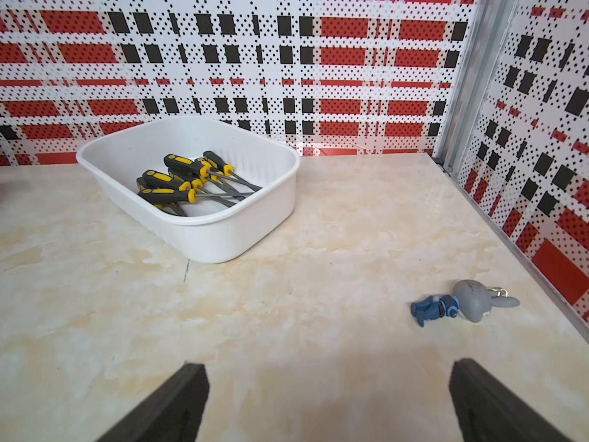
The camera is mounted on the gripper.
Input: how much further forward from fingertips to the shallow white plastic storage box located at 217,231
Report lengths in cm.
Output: 15.5 cm
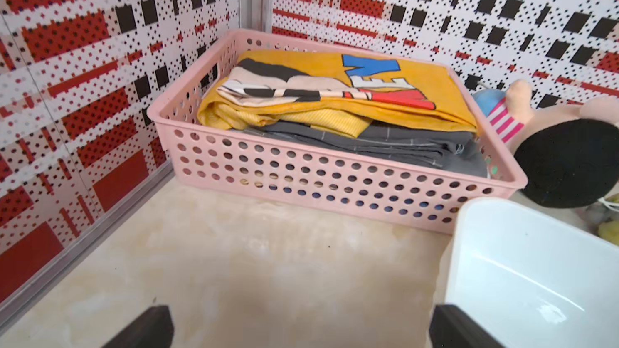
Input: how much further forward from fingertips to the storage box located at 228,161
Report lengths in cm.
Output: 18.0 cm
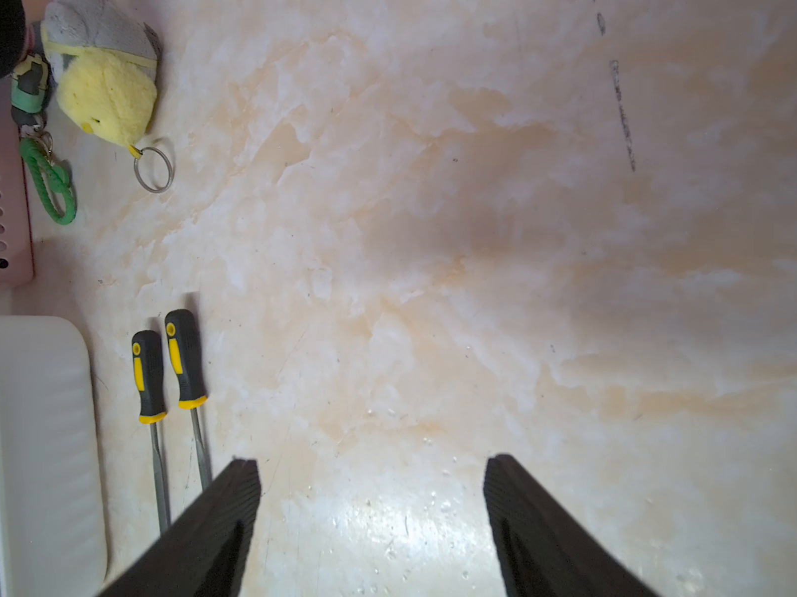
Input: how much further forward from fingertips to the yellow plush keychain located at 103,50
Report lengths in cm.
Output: 18.0 cm
